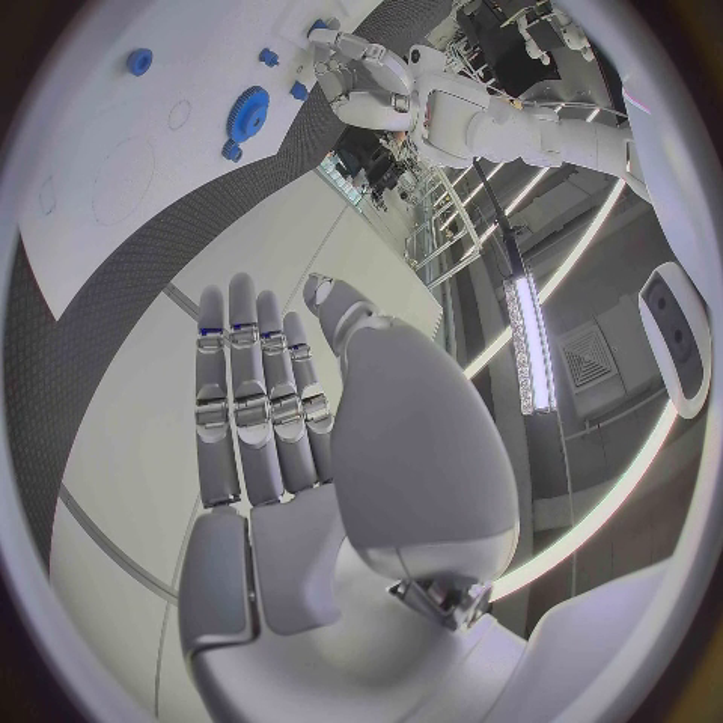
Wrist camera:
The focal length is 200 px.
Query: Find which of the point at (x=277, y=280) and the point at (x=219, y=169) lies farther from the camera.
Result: I'd go with the point at (x=277, y=280).
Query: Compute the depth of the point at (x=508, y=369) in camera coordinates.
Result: Roughly 223.1 cm from the viewpoint.
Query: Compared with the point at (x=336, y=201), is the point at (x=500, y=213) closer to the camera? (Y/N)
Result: Y
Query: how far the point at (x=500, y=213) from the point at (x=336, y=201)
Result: Straight line: 116.5 cm.
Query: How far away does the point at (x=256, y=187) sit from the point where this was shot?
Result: I'd say 36.0 cm.
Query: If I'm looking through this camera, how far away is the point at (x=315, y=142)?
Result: Roughly 43.9 cm.
